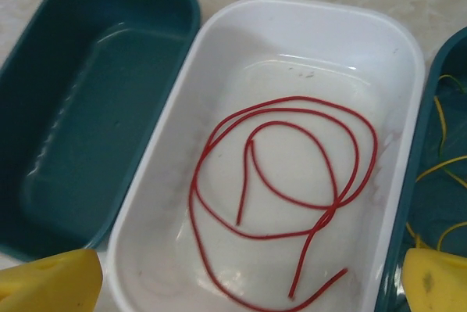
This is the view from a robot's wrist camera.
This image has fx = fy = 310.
(1) Lateral offset direction of the white tub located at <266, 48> relative to the TCP: left or right?
Solution: right
(2) The teal bin located at <90, 69> sits on which side of the fingers, left or right?
Solution: left
